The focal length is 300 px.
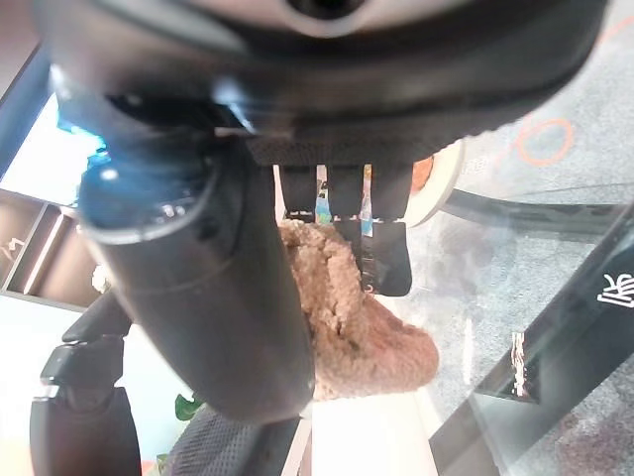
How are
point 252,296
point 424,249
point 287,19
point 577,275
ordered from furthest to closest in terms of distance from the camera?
point 424,249 > point 577,275 > point 252,296 > point 287,19

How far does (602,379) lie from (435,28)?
306 millimetres

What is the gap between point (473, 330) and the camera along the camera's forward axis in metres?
0.370

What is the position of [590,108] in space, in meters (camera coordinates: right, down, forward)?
(0.272, -0.138, 0.293)

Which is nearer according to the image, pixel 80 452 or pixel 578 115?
pixel 80 452

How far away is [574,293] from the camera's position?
249 millimetres

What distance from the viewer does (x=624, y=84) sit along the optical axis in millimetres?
265

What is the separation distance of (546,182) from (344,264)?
13.34 inches

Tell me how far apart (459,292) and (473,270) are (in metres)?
0.036

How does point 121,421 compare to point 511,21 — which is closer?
point 511,21

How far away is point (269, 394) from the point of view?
0.278 ft

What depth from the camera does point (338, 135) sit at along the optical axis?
61mm

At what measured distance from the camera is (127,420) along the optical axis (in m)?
0.155

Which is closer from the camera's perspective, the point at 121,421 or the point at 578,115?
the point at 121,421

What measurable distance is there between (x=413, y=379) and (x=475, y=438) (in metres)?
0.308

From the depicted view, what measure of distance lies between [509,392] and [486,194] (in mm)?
243

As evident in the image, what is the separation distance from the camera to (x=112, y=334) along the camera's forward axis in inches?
6.52

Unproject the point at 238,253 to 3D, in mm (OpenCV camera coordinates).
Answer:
(-16, 1, 61)

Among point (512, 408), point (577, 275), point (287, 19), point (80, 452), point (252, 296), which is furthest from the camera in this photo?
point (512, 408)

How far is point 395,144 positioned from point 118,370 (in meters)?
0.179

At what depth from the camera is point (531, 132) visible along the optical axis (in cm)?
35.8

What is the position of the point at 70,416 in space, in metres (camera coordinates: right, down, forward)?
(-0.117, 0.080, 0.141)

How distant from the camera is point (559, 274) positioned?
0.922 feet
